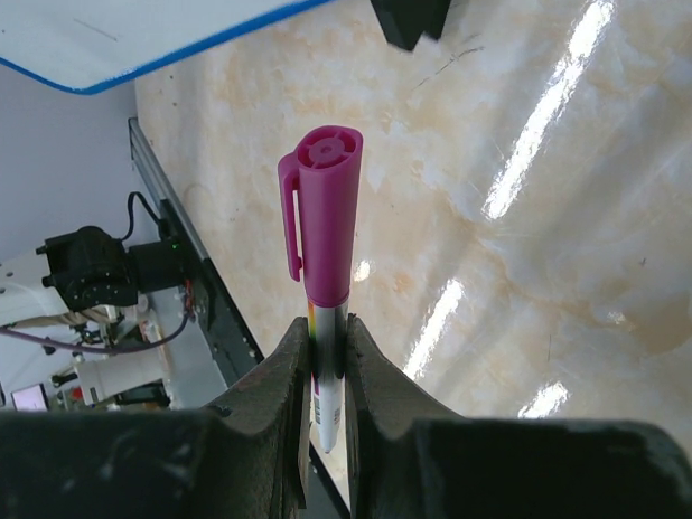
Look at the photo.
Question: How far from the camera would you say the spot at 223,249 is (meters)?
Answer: 0.455 m

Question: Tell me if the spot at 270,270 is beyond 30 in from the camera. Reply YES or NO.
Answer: NO

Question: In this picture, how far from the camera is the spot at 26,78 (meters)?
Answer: 0.612 m

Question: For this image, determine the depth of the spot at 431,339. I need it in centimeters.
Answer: 21.0 cm

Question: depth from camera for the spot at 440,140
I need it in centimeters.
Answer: 17.9 cm

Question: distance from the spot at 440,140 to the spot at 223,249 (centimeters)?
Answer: 32.4 cm

